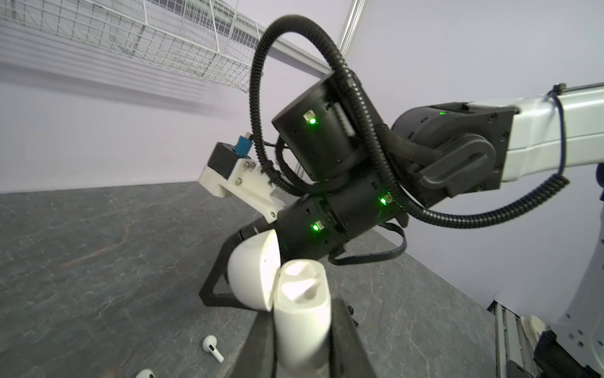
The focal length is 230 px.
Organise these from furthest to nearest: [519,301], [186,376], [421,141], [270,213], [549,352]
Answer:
1. [519,301]
2. [549,352]
3. [186,376]
4. [270,213]
5. [421,141]

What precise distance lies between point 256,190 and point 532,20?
0.770m

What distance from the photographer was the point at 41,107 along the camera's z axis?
0.385m

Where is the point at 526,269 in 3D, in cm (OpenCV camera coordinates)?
(56.6, 19.0, 60.9)

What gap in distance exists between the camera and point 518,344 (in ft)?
1.735

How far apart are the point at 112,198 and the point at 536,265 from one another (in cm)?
97.8

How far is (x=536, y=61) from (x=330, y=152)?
2.321 ft

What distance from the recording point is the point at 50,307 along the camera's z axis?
268 millimetres

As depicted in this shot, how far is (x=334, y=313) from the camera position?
86 mm

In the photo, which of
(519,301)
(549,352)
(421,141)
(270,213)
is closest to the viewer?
(421,141)

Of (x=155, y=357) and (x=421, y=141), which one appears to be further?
(x=155, y=357)

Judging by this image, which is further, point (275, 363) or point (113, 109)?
point (113, 109)

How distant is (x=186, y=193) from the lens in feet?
1.846

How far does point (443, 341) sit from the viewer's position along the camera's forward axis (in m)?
0.450

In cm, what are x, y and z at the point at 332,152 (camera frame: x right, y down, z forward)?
(2.2, -2.5, 17.1)

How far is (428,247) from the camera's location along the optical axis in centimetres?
73.7

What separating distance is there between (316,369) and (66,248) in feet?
1.410

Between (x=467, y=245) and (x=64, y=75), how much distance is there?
979 millimetres

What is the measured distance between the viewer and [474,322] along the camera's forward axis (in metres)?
0.536

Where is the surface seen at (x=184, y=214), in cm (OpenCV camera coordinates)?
(-24.8, 5.0, 49.2)

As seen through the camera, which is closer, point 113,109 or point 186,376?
point 186,376

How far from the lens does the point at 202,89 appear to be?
1.862 ft

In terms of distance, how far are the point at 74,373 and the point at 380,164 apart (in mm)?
340
